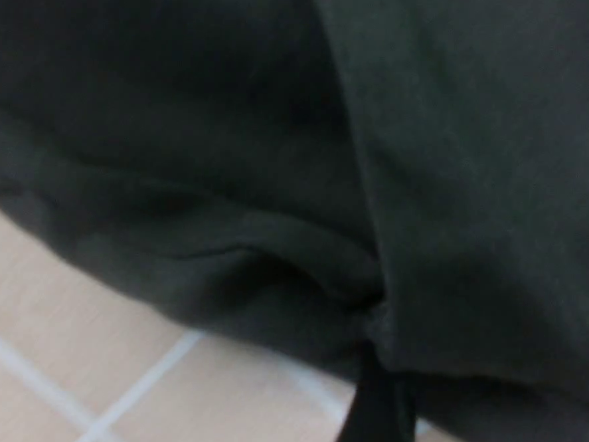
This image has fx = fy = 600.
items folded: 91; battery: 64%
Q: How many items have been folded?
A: 91 items have been folded.
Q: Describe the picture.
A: A blurry close-up shows dark, folded fabric above a beige tiled surface with pale grout lines.
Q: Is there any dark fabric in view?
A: Yes, dark fabric fills much of the view.
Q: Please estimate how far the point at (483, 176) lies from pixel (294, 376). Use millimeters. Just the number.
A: 59
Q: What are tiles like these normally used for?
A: Covering floors or walls.
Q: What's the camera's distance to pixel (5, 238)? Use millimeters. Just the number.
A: 129
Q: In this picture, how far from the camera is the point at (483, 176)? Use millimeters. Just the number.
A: 119
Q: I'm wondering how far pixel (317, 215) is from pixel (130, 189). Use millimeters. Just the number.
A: 39
